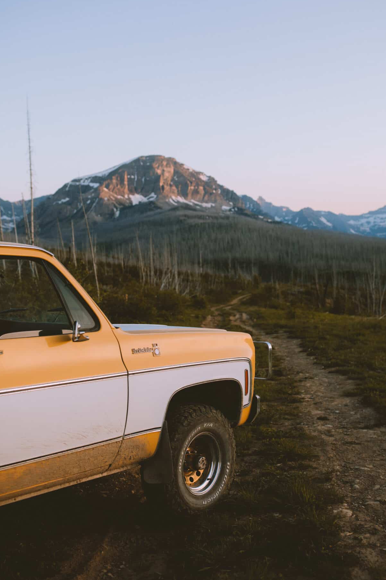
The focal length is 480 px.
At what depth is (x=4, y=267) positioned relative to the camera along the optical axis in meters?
4.56

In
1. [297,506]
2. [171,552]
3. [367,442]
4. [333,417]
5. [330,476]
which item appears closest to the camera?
[171,552]

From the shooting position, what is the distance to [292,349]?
643 inches

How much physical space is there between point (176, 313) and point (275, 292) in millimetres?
33042

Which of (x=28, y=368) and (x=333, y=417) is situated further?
(x=333, y=417)

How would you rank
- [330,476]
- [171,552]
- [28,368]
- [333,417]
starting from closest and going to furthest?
[28,368], [171,552], [330,476], [333,417]

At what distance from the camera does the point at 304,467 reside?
5.68 m

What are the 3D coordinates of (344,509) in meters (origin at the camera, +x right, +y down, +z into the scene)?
(1.44, 2.08, 4.58)

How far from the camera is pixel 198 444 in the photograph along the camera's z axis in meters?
4.61

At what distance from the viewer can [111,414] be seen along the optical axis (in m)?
3.53

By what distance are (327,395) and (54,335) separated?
769 cm

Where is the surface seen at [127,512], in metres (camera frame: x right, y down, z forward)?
(-0.60, 2.03, 4.43)

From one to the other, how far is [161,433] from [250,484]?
64.5 inches

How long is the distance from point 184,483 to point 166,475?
14.0 inches

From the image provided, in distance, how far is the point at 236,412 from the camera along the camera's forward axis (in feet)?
16.2

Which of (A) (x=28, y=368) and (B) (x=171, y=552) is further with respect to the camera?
(B) (x=171, y=552)

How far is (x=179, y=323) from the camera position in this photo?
26498mm

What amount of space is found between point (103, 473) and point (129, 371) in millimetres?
791

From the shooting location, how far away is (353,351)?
1451cm

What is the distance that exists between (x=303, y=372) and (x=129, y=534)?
8.97 metres

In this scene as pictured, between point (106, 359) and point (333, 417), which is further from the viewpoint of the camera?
point (333, 417)

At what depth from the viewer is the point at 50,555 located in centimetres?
365

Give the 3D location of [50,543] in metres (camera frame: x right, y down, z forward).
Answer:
(-1.12, 1.99, 3.82)
